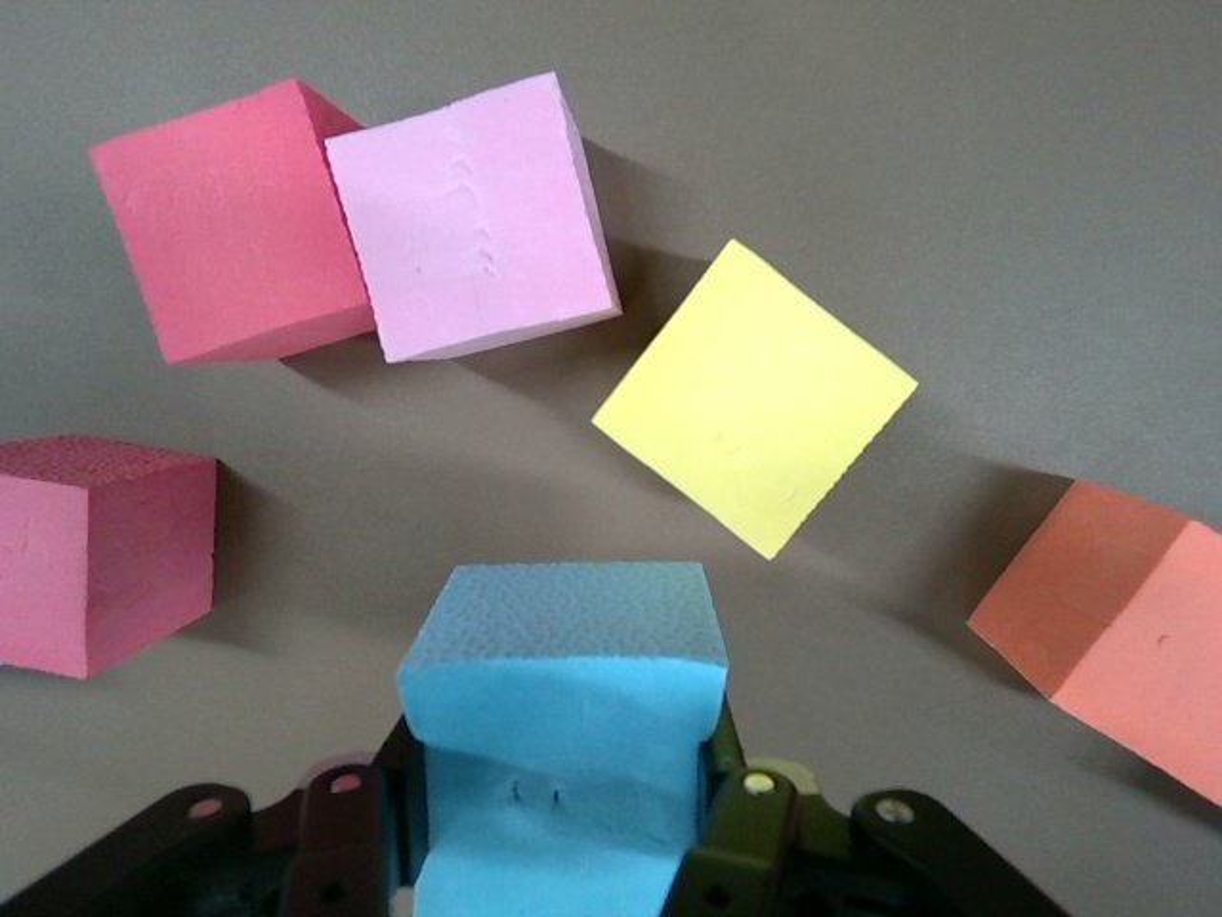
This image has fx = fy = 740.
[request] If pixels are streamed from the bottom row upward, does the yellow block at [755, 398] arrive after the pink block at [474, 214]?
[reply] no
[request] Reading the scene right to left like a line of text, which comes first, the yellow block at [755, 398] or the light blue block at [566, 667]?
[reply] the yellow block
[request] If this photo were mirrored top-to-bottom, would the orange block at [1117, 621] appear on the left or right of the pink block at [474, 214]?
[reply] right
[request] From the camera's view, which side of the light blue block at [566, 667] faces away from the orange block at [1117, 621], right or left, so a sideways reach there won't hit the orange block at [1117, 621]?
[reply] left
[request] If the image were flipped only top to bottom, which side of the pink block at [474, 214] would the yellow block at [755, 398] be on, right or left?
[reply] right
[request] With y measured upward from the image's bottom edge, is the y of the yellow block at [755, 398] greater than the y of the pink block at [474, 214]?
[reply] no
